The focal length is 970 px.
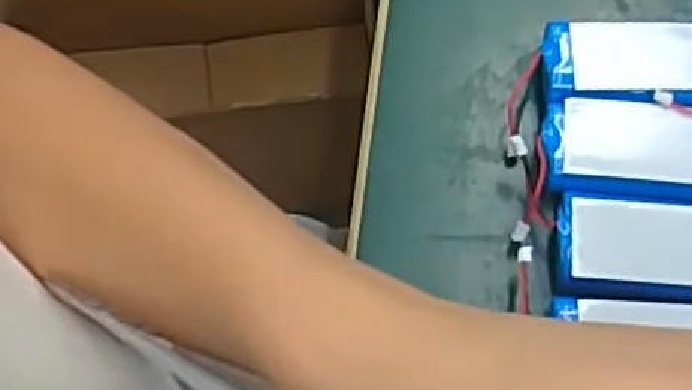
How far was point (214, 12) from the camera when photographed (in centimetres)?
112.4

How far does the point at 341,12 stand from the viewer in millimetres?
1118

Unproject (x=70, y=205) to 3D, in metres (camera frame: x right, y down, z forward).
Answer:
(-0.084, 0.003, 0.301)

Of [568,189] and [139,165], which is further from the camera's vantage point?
[568,189]

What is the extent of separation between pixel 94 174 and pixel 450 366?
5.46 inches

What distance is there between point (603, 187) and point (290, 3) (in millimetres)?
799

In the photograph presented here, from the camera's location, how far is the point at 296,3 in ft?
3.628

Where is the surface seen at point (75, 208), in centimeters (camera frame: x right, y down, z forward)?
(-8.3, 0.4, 30.0)

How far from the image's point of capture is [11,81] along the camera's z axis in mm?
326

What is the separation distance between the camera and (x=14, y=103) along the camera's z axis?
0.317m

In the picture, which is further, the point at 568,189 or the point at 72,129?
the point at 568,189

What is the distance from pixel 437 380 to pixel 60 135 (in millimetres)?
156

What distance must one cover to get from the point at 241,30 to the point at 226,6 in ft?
0.173

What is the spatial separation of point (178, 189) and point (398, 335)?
0.098 meters

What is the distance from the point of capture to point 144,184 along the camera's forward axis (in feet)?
0.972

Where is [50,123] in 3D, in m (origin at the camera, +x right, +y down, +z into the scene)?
(-0.094, -0.023, 0.310)

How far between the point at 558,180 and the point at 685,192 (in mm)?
46

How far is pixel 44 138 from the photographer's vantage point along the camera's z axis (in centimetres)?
30.7

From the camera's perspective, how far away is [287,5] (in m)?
1.109

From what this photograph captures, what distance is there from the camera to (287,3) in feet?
3.631
